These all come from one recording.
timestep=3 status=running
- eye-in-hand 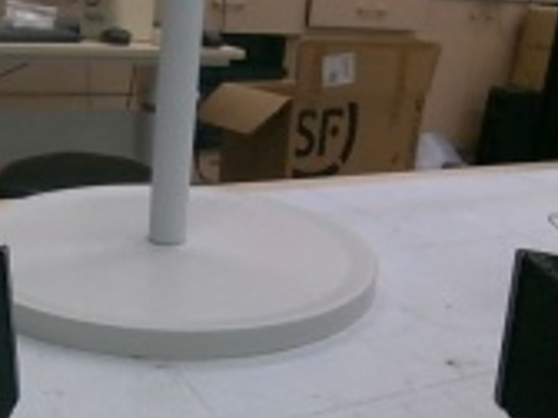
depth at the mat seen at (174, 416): 0.8 feet.
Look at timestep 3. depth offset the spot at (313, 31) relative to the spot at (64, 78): 2.7 feet.
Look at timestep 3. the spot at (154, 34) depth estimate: 6.0 feet.
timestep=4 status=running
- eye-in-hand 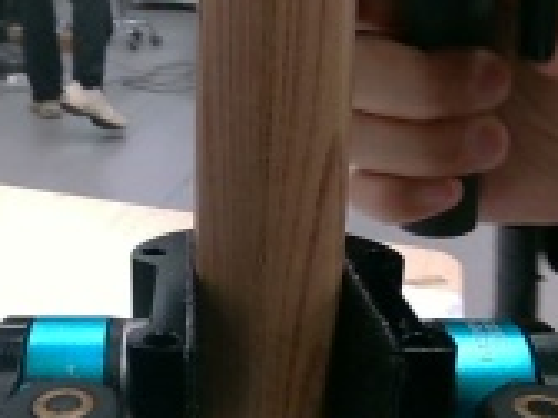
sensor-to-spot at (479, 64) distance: 0.6 feet.
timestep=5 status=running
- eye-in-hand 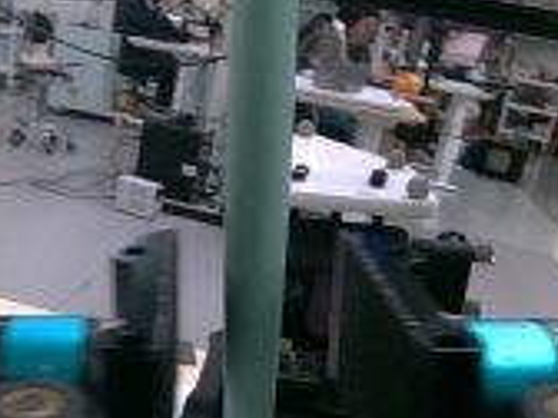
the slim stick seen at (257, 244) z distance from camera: 0.3 feet.
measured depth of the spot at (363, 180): 0.6 feet.
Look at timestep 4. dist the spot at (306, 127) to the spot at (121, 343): 0.1 feet.
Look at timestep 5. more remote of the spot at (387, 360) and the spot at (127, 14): The spot at (127, 14).
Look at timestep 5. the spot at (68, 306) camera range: 7.0 feet.
